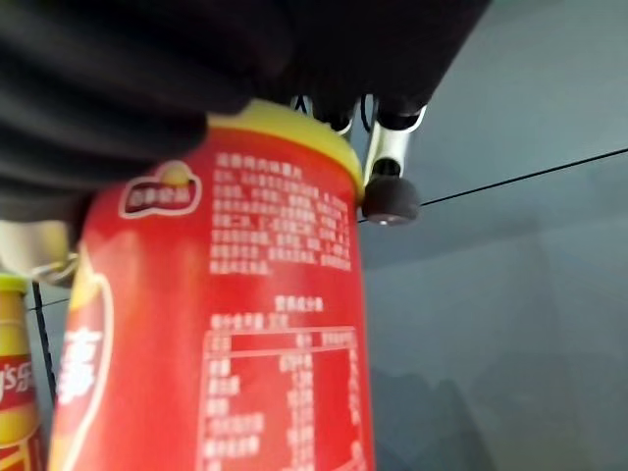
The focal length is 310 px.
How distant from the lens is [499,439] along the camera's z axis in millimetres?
205

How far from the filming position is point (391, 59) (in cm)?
6.3

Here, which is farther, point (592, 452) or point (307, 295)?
point (592, 452)

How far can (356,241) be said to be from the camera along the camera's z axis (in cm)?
8.4

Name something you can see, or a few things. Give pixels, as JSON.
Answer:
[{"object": "red can", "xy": [215, 334]}]

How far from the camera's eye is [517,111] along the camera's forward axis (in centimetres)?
22.1

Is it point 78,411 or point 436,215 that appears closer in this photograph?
point 78,411

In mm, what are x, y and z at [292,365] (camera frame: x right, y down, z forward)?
(-1, 22, 60)

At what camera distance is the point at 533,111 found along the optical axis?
21.7 cm

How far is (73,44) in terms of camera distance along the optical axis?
0.04m

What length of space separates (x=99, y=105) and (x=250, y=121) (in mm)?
28

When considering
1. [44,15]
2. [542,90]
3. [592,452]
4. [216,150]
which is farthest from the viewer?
[542,90]

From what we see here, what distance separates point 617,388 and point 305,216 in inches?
9.57

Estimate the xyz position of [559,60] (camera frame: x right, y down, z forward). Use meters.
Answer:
(0.181, -0.132, 0.213)

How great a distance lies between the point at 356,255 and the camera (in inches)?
3.22

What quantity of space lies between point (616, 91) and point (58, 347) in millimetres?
607

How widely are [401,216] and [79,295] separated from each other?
87 mm

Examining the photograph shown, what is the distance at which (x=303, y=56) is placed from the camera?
6.2 centimetres
